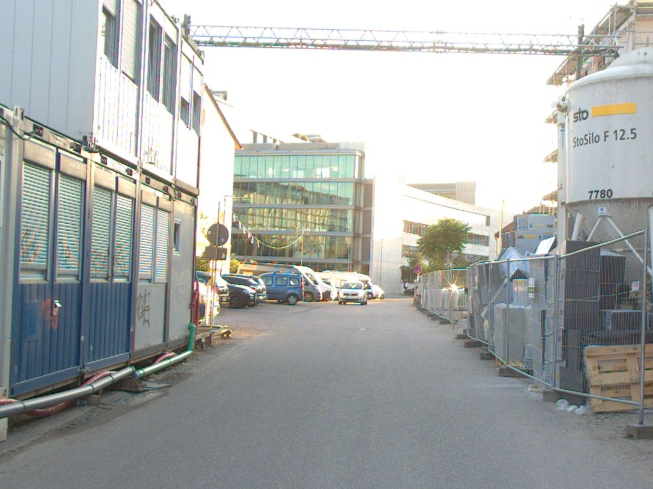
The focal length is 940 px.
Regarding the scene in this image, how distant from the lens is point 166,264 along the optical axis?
55.2 feet

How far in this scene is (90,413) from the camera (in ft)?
38.2

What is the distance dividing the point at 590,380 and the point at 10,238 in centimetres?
700

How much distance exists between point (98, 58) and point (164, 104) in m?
3.69

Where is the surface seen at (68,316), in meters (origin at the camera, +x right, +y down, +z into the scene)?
(-3.06, 0.83, 11.59)

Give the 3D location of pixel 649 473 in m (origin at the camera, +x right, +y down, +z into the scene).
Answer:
(2.85, 1.93, 8.07)

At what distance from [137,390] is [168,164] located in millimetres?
4096

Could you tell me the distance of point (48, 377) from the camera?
1093 cm

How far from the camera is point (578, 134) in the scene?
47.8ft

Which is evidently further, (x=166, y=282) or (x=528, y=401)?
(x=166, y=282)

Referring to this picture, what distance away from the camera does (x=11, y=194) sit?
9780 millimetres

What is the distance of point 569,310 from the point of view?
12.6 meters

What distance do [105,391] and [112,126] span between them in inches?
136

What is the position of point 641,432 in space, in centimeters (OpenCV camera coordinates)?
(364, 208, 1059)

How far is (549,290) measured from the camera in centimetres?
1373

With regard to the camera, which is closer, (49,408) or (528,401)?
(49,408)

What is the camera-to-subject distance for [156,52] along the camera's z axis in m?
15.6

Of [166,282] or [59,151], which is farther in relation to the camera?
[166,282]

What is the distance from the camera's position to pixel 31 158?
10.1 meters

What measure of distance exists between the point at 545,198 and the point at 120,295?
125 feet

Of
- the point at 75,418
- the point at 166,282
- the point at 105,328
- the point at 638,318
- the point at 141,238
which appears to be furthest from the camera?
the point at 166,282

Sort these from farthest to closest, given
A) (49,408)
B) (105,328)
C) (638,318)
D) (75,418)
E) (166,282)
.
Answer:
(166,282)
(105,328)
(638,318)
(75,418)
(49,408)

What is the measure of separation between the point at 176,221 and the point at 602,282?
8.23 metres
